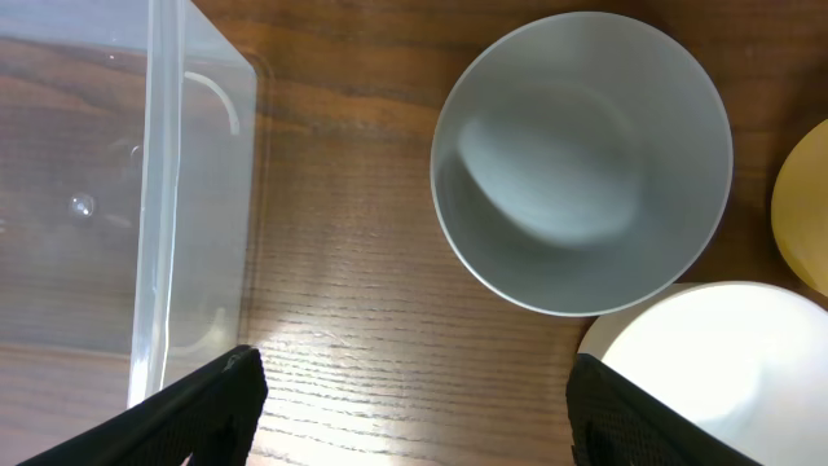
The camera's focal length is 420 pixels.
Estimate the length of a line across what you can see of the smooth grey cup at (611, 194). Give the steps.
Actual size ≈ 11.8 cm
Edges: (477, 59), (686, 269)
Size in the image = √((686 - 477)² + (269 - 59)²) = 296 px
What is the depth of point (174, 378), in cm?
22.5
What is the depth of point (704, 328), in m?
0.217
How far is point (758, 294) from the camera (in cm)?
17.4
